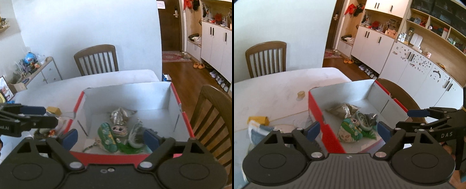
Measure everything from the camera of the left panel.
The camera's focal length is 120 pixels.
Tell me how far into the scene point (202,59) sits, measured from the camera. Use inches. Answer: It's about 75.5 in away.
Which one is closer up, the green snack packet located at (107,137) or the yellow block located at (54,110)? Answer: The green snack packet is closest.
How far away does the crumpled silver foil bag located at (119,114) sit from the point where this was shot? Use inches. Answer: Depth: 13.1 in.
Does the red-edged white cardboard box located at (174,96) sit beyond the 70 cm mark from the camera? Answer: No.
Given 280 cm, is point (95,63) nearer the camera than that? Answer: Yes.
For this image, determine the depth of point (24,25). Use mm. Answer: Approximately 967 mm.
